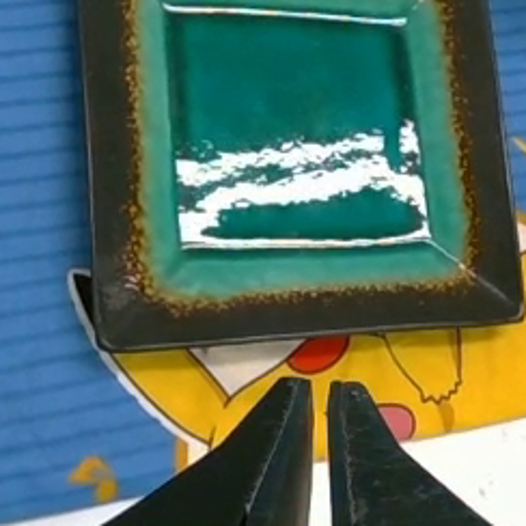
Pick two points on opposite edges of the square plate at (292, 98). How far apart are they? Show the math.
Real size ~ 20.4 cm
Edge pixels: (87, 124), (499, 103)
Apparent size = sqrt((499 - 87)**2 + (124 - 103)**2) = 413 px
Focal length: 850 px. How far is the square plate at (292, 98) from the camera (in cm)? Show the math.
Distance from the camera = focal length * real size / apparent size = 850 * 20.4 / 413 = 42.0 cm
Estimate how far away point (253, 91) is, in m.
0.403
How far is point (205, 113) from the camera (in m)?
0.393
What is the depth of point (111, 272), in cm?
35.9
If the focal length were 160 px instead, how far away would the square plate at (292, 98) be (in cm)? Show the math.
Distance from the camera = focal length * real size / apparent size = 160 * 20.4 / 413 = 7.9 cm
